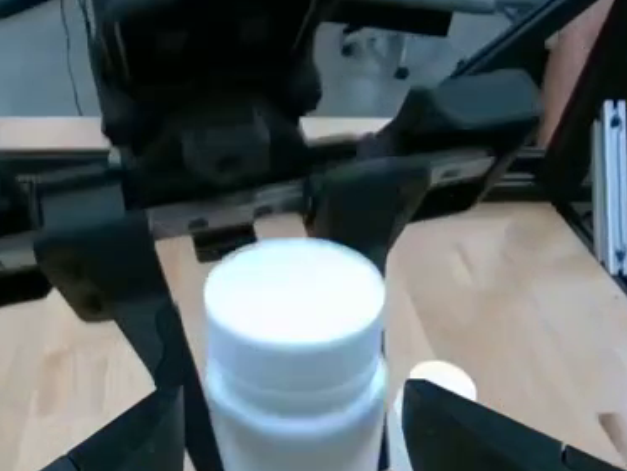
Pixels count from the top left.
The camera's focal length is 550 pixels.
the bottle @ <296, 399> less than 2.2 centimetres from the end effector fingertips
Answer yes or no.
yes

